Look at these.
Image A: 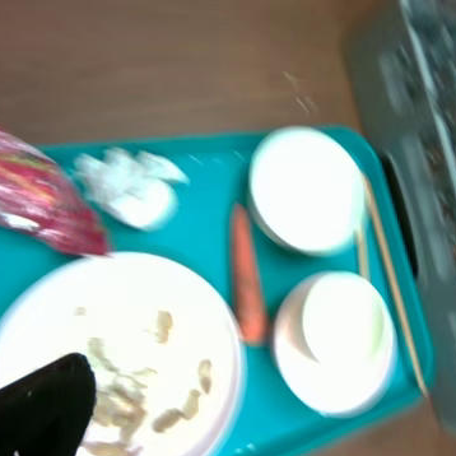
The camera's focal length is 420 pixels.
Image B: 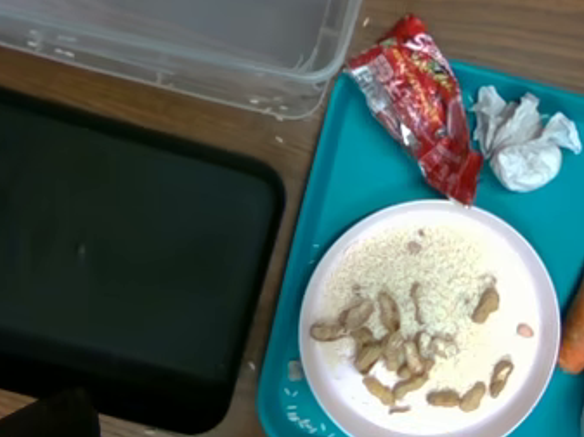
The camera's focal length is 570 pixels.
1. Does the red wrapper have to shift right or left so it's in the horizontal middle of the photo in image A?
right
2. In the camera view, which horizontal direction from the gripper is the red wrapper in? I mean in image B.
right
